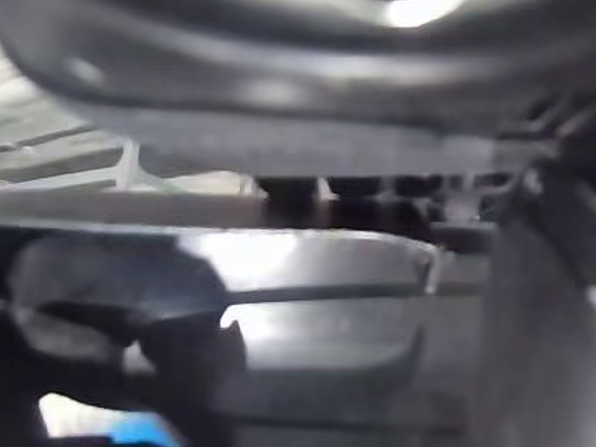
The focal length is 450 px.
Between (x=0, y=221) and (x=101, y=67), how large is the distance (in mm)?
89

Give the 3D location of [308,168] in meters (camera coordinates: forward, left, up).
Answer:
(0.066, -0.002, 0.008)

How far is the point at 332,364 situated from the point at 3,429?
4.39 inches

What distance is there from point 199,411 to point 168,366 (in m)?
0.016

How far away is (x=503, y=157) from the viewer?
0.182ft

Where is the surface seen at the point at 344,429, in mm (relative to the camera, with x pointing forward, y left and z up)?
(114, -12, -54)

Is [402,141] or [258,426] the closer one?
[402,141]

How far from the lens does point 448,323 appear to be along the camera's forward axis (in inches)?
3.75

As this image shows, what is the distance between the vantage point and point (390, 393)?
0.348 ft

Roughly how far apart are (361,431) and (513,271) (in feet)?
0.228

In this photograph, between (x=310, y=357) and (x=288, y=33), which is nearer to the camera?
(x=288, y=33)

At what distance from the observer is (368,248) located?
3.79 inches

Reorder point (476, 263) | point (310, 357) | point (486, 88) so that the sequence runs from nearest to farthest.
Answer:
point (486, 88)
point (476, 263)
point (310, 357)

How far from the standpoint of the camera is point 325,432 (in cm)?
11.5

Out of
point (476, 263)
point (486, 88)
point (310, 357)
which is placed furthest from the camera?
point (310, 357)

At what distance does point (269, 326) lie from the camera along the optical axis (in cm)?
11.1

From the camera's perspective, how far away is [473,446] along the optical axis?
69 millimetres

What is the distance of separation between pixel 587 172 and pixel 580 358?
21 millimetres

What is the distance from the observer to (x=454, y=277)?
9.3cm

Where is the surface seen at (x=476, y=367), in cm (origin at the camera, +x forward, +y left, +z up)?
(6.9, -2.9, -2.4)

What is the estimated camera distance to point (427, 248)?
95 mm

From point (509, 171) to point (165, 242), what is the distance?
80 mm

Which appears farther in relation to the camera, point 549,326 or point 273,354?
point 273,354
